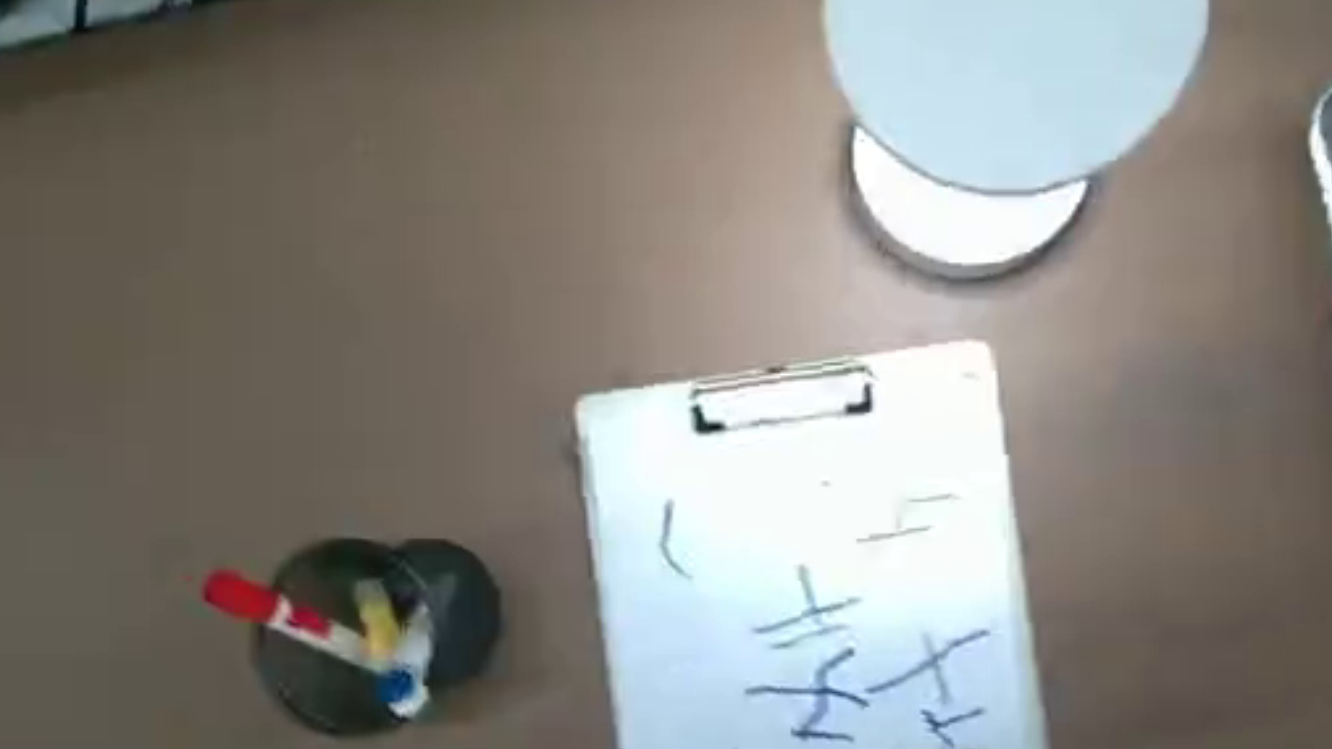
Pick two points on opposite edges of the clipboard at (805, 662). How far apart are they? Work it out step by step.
Actual span ≈ 22.2 cm
Opposite edges: (609, 689), (1028, 632)
Apparent span = sqrt((1028 - 609)^2 + (689 - 632)^2) = 423 px
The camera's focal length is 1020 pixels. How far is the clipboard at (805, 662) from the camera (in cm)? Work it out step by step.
Distance from the camera = focal length * actual span / apparent span = 1020 * 22.2 / 423 = 53.5 cm
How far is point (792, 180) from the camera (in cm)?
54.4
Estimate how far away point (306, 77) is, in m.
0.566
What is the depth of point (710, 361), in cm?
54.5
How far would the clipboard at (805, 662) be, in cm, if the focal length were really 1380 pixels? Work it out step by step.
Distance from the camera = focal length * actual span / apparent span = 1380 * 22.2 / 423 = 72.4 cm
